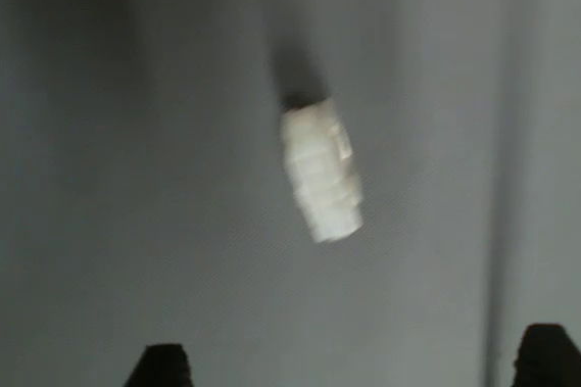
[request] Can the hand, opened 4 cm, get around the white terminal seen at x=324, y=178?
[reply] Yes
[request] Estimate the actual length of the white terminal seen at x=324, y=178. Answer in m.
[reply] Probably 0.033 m.
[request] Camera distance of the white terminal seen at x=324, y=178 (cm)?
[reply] 14.7 cm from the camera.
